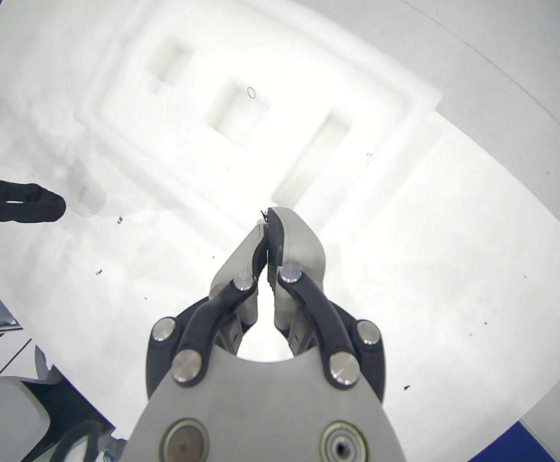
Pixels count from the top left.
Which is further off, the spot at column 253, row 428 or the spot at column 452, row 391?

spot at column 452, row 391

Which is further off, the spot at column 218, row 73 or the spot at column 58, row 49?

spot at column 58, row 49

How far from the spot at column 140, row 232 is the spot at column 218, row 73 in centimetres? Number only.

20.3

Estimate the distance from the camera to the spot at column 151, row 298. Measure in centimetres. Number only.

26.3

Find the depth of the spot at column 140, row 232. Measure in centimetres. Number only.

25.8

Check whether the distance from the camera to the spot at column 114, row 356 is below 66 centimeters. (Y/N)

Y.

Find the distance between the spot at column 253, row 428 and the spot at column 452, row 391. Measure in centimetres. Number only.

29.7

